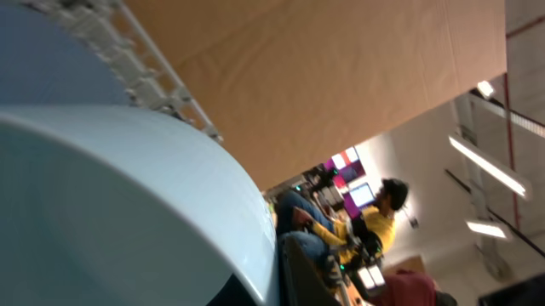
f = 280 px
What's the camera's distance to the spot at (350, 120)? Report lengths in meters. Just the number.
0.720
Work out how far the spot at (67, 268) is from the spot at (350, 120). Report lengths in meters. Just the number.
0.681
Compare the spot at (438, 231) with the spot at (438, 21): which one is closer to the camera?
spot at (438, 21)
